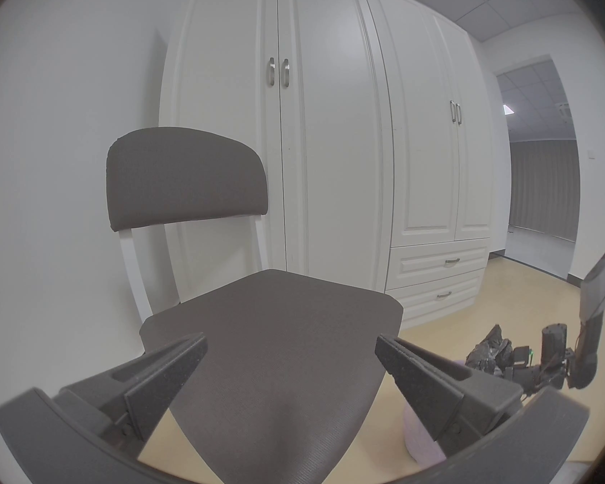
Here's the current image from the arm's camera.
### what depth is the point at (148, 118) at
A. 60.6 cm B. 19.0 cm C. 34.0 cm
A

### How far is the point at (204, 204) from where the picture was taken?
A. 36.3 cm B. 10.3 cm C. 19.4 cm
A

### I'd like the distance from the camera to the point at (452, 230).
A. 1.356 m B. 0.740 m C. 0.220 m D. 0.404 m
B

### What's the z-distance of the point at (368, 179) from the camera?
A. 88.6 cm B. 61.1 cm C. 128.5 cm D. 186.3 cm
B

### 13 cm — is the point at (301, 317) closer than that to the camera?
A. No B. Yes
A

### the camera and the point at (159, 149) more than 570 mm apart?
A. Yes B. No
B

